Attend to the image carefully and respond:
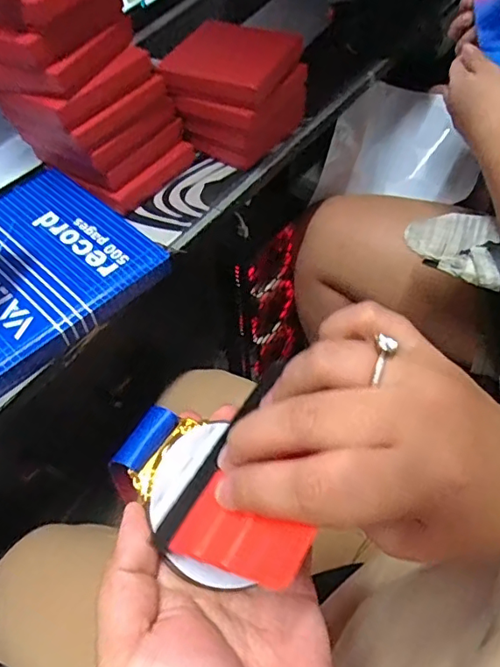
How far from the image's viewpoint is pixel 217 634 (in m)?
0.199

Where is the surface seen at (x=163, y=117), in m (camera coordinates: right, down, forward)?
(-0.087, -0.217, 0.539)

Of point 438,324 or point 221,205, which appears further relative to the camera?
point 438,324

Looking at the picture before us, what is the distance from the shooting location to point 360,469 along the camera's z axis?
0.168 meters

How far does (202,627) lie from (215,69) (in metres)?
0.483

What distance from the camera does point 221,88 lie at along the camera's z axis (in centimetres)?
50.9

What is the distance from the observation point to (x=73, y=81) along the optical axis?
0.449 meters

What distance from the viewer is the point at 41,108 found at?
1.498 ft

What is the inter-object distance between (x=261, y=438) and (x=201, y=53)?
1.515 ft

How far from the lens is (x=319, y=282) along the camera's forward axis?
754mm

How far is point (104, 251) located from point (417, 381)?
0.347 m

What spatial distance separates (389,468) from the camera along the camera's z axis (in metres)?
0.167

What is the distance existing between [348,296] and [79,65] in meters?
0.447

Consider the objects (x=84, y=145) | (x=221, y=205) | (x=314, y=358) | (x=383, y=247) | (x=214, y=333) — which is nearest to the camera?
(x=314, y=358)

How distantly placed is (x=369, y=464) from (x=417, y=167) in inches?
31.85

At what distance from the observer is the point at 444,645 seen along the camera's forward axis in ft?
0.925

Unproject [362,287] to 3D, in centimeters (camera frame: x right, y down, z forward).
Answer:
(15.2, -6.2, 72.0)

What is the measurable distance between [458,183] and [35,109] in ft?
1.940

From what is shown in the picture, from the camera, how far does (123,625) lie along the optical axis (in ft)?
0.615

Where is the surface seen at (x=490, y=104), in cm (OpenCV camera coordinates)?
(24.1, -22.9, 53.7)

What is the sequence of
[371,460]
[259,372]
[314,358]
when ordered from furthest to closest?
1. [259,372]
2. [314,358]
3. [371,460]

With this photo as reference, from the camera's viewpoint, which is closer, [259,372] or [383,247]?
[383,247]

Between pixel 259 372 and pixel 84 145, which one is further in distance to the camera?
pixel 259 372
